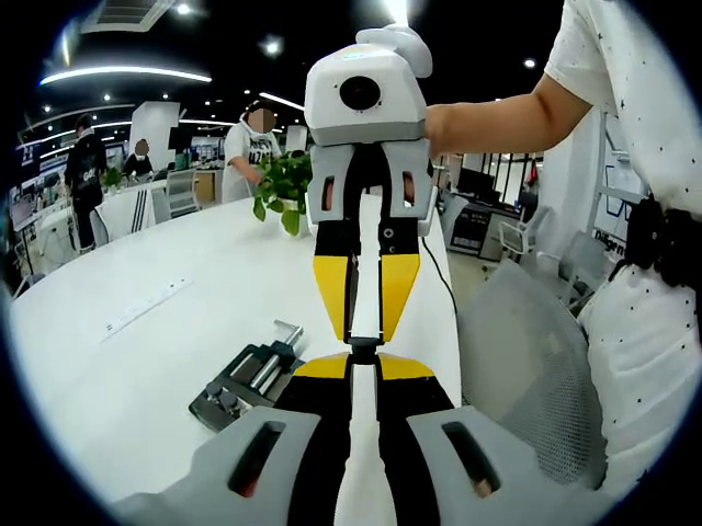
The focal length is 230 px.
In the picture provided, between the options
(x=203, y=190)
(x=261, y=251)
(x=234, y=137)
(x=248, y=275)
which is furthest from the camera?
(x=203, y=190)

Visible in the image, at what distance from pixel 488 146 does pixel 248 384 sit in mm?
399

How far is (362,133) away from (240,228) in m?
0.81

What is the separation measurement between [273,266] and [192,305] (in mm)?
241

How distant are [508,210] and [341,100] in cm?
308.2

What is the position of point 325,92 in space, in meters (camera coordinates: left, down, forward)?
(0.019, -0.093, 0.108)

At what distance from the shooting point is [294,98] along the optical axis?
13.890 feet

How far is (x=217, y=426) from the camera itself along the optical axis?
154mm

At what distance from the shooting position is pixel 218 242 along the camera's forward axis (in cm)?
66.6

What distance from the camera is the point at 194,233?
709 mm

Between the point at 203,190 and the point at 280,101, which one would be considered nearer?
the point at 203,190

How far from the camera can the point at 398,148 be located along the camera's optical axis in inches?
5.68

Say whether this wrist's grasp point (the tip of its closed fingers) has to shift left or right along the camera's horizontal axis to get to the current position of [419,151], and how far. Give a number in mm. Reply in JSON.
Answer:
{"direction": "right", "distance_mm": 37}

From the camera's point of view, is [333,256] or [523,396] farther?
[523,396]

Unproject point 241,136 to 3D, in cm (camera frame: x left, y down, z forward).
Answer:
(78.1, -79.5, 126.5)

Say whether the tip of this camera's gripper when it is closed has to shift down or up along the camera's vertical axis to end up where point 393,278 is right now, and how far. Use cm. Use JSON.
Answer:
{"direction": "up", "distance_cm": 4.6}

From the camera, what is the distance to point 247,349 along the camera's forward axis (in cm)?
30.2

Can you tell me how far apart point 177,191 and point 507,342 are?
311.3 centimetres

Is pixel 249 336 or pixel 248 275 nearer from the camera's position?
pixel 249 336

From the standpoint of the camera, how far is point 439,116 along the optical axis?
0.20 m

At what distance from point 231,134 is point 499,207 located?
2.98 metres

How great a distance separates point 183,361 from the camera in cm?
25.2

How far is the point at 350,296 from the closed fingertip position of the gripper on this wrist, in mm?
39

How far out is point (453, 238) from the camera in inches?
113.30

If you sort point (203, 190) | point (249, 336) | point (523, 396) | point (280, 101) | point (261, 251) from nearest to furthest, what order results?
point (523, 396)
point (249, 336)
point (261, 251)
point (203, 190)
point (280, 101)

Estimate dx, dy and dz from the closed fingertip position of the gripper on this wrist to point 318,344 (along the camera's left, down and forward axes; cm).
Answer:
(6.8, 8.7, 23.8)

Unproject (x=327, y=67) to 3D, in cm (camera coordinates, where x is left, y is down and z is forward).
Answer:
(1.7, -10.3, 9.5)
